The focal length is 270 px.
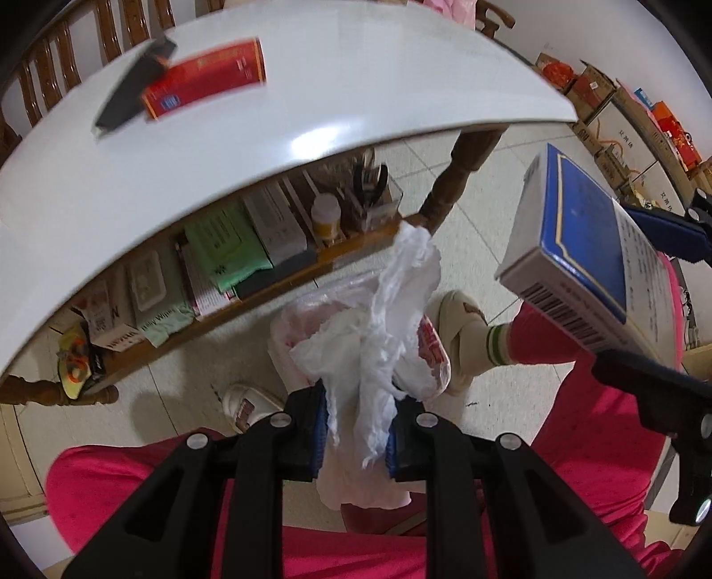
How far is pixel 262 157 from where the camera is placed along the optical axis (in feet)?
0.406

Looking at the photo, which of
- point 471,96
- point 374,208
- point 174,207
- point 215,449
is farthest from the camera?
point 374,208

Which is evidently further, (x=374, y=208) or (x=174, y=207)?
(x=374, y=208)

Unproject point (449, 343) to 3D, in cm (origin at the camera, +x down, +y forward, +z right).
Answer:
(9.9, 58.1, 21.3)

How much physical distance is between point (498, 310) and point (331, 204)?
0.541 meters

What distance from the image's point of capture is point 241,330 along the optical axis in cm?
59.5

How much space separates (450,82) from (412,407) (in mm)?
236

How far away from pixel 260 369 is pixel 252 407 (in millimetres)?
107

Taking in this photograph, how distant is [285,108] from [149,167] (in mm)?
91

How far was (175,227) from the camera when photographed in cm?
11.9

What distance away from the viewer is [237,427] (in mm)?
499

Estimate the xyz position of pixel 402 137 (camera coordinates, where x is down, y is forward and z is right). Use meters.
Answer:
(-0.101, 0.148, 0.030)

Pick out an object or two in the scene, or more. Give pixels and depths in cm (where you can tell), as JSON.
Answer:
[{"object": "pink plastic trash bag", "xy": [427, 356]}, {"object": "crumpled white tissue", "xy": [383, 321], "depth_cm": 9.3}, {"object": "table", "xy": [297, 82], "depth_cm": 14.1}]

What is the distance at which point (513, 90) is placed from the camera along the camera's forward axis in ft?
0.586

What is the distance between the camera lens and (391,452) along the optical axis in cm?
7.1

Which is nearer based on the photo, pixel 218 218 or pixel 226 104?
pixel 226 104

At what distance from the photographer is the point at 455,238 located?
0.723m

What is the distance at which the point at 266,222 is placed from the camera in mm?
413
